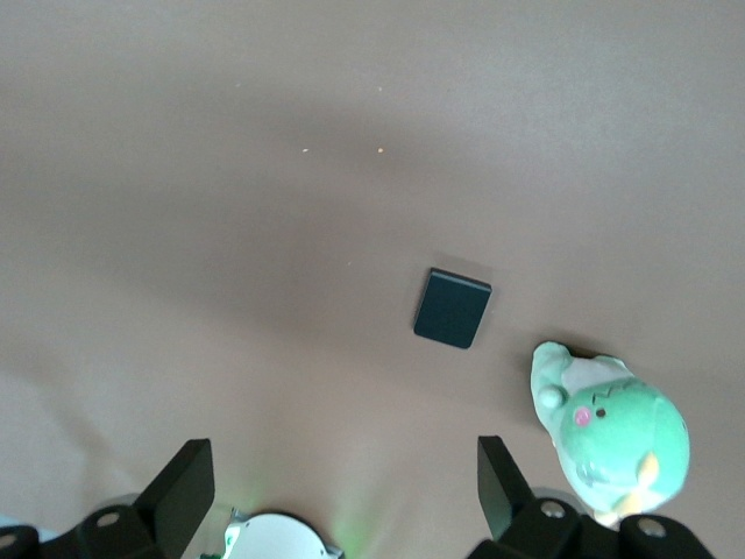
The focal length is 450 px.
Would the green plush toy go between two walls 80 mm apart? (yes/no)
Answer: No.
How much does the green plush toy measure along its longest side? (in millimetres) Answer in a sentence.
Answer: End to end, the green plush toy spans about 149 mm.
